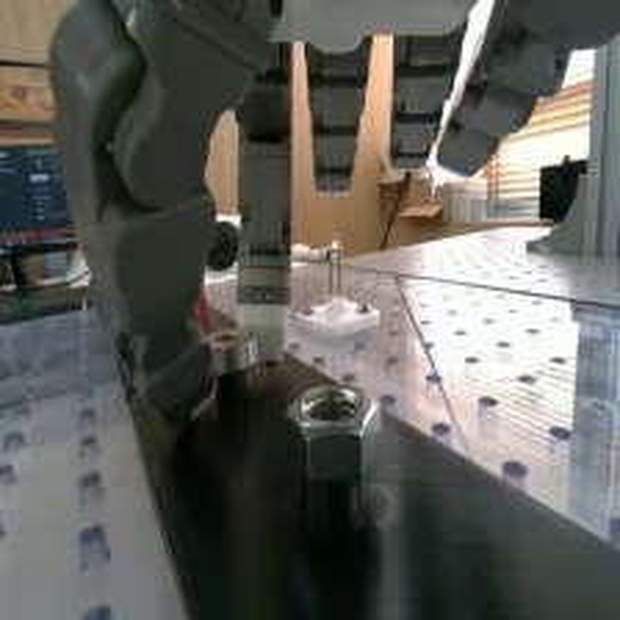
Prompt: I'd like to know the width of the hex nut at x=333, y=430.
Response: 19 millimetres

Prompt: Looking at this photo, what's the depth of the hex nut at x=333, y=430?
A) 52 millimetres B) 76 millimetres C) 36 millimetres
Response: B

